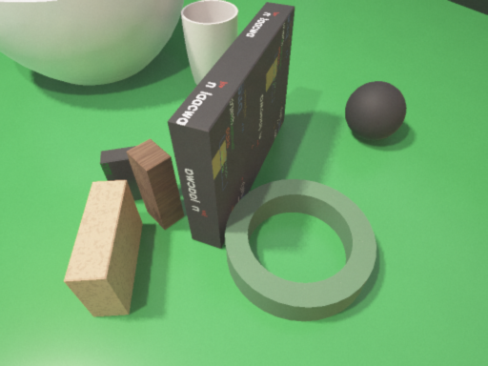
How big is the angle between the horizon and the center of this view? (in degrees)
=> 48°
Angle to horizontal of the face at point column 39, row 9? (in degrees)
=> 88°
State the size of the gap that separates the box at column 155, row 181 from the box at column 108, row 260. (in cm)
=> 0.9 cm
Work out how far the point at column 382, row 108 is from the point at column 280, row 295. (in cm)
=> 19.6 cm
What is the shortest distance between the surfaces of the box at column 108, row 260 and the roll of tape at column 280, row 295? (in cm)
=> 6.8 cm
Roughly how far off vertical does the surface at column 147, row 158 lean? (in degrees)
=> 90°
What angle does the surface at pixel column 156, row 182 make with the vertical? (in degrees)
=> 0°
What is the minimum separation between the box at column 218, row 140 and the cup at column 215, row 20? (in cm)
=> 6.4 cm
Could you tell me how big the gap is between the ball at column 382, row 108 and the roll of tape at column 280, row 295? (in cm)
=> 8.2 cm
